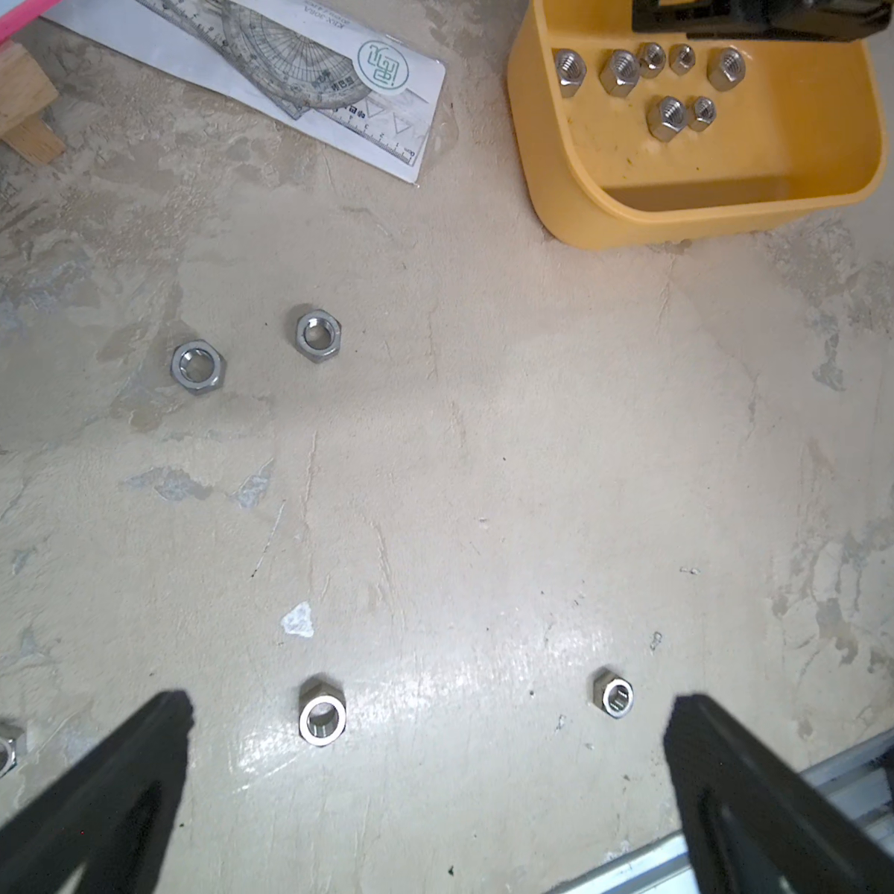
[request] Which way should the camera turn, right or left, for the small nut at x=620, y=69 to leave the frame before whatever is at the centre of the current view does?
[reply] left
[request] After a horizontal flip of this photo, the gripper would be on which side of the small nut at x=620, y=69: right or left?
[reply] right
